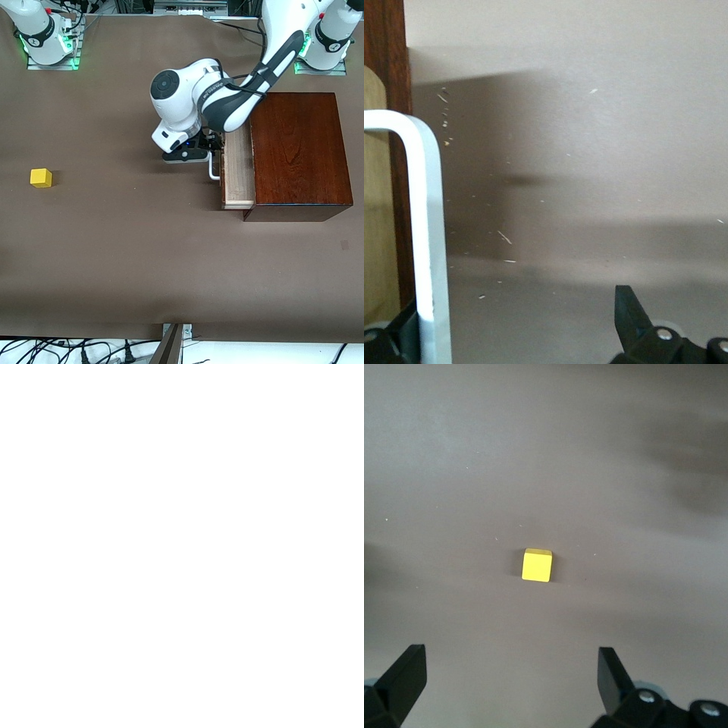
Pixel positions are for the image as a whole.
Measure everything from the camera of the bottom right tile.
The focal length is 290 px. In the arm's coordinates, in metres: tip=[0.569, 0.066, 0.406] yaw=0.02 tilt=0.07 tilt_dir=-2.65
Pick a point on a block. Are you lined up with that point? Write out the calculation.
Block: at (537, 564)
Where the gripper would land: (539, 547)
Error right in the image: about -0.002 m
Error up in the image: about -0.025 m
Image right, in the arm's axes = (cos(yaw), sin(yaw)) = (cos(0.02), sin(0.02)) = (1.000, 0.020)
Image up, in the arm's axes = (-sin(yaw), cos(yaw)) = (-0.020, 1.000)
Move = error right * image right + error up * image up = -0.002 * (1.000, 0.020) + (-0.025) * (-0.020, 1.000) = (-0.002, -0.025) m
Goal = tip + move = (0.569, 0.066) + (-0.002, -0.025) = (0.567, 0.041) m
Distance to move = sqrt((-0.002)^2 + (-0.025)^2) = 0.025 m
Lined up (within 0.02 m)? 0.025 >= 0.02, so no
